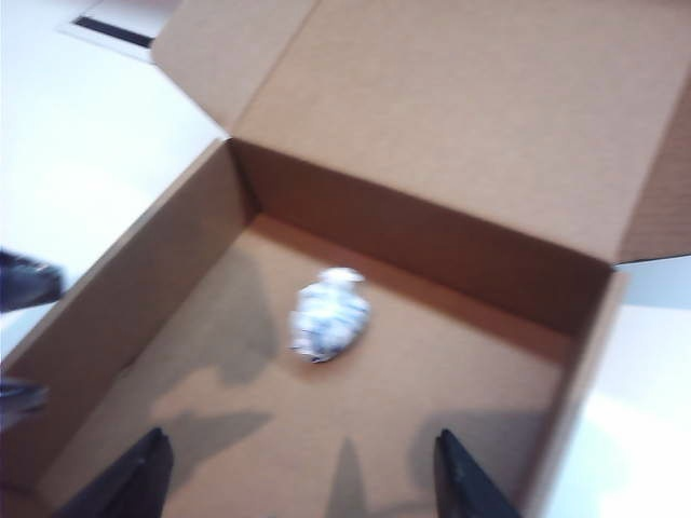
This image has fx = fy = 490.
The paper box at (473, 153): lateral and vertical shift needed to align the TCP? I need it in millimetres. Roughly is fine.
right by 60; up by 6
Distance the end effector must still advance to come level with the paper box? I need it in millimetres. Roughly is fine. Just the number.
152
